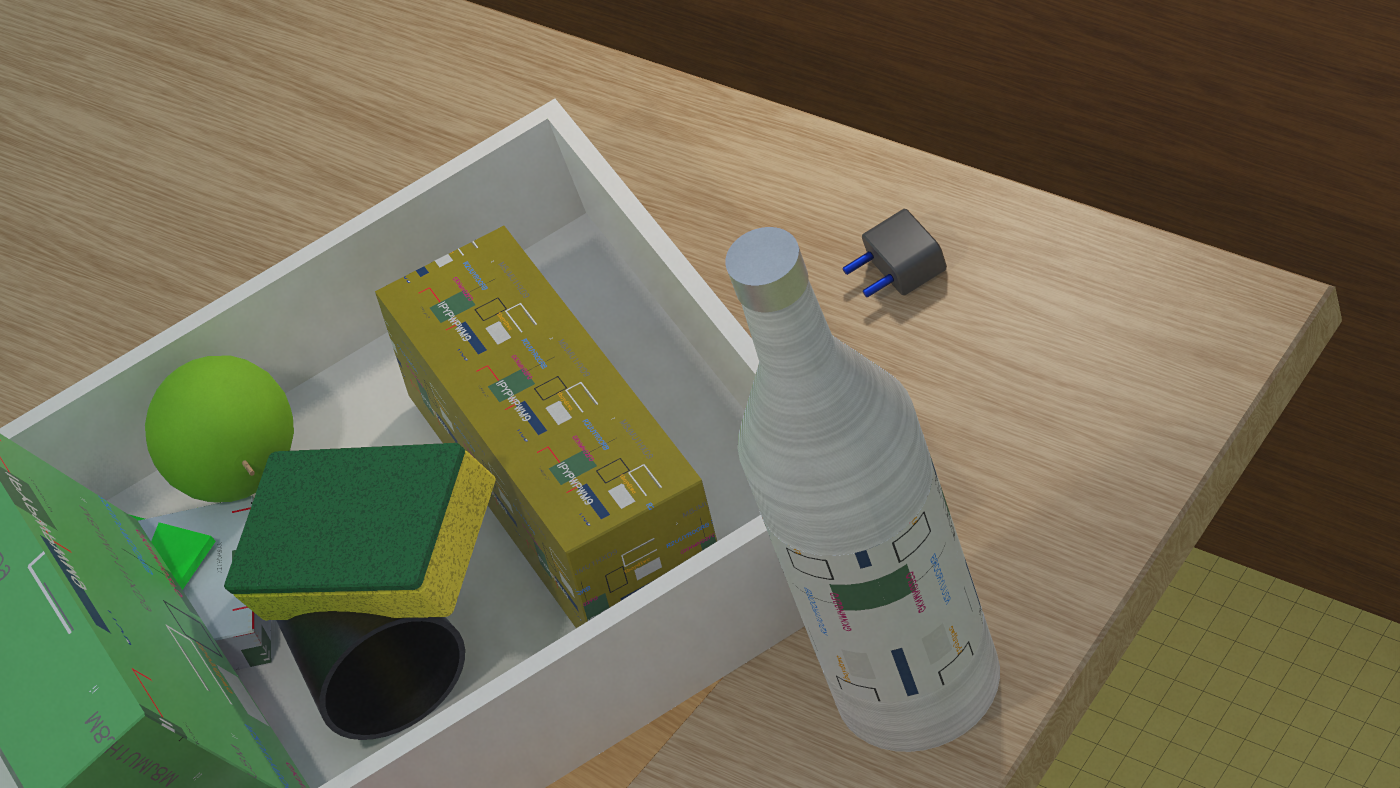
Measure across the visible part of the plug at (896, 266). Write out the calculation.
Physical span ≈ 3.6 cm
Opposite edges: (873, 228), (911, 290)
Apparent span = sqrt((911 - 873)^2 + (290 - 228)^2) = 73 px
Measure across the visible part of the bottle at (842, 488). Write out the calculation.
Physical span ≈ 7.5 cm
Opposite edges: (762, 516), (931, 459)
Apparent span = sqrt((931 - 762)^2 + (516 - 459)^2) = 178 px
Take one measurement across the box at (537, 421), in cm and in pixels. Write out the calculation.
Physical span ≈ 7.6 cm
Opposite edges: (480, 463), (614, 367)
Apparent span = sqrt((614 - 480)^2 + (463 - 367)^2) = 165 px
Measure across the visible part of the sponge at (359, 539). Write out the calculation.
Physical span ≈ 7.8 cm
Opposite edges: (358, 447), (360, 612)
Apparent span = sqrt((360 - 358)^2 + (612 - 447)^2) = 165 px
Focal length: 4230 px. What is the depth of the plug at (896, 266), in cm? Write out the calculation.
Distance from the camera = focal length * physical span / apparent span = 4230 * 3.6 / 73 = 208.6 cm
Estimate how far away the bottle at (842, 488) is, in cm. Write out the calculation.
Distance from the camera = focal length * physical span / apparent span = 4230 * 7.5 / 178 = 178.2 cm
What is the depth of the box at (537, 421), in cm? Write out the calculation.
Distance from the camera = focal length * physical span / apparent span = 4230 * 7.6 / 165 = 194.8 cm
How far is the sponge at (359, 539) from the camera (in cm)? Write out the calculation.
Distance from the camera = focal length * physical span / apparent span = 4230 * 7.8 / 165 = 200.0 cm
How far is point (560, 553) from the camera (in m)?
1.900
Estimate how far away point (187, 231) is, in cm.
219.3
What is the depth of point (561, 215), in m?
2.119
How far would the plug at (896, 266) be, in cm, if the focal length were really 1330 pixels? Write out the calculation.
Distance from the camera = focal length * physical span / apparent span = 1330 * 3.6 / 73 = 65.6 cm
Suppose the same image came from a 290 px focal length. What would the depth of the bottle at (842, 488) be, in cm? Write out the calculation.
Distance from the camera = focal length * physical span / apparent span = 290 * 7.5 / 178 = 12.2 cm
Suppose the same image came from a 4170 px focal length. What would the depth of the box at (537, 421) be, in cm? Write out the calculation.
Distance from the camera = focal length * physical span / apparent span = 4170 * 7.6 / 165 = 192.1 cm
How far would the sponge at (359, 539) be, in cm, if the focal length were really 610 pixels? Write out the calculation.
Distance from the camera = focal length * physical span / apparent span = 610 * 7.8 / 165 = 28.8 cm
